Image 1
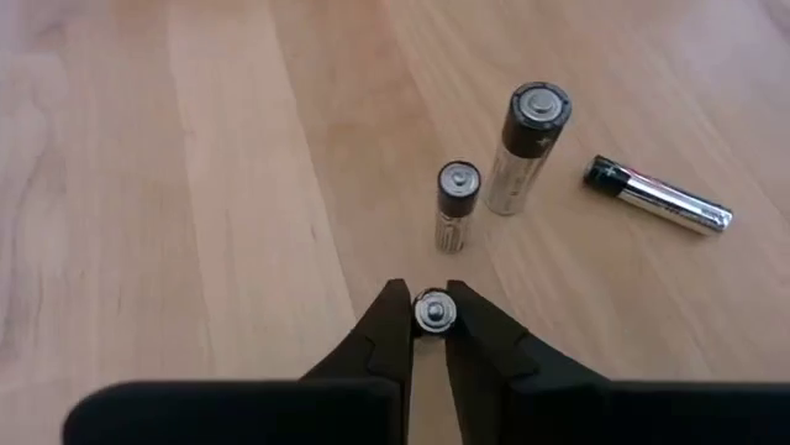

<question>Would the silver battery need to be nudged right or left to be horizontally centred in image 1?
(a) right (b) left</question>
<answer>(b) left</answer>
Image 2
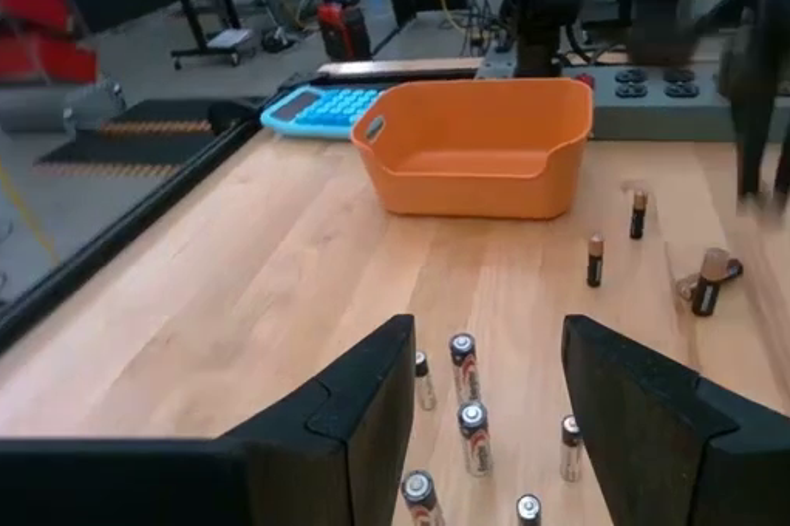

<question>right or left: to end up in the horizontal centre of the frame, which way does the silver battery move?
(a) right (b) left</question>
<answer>(b) left</answer>
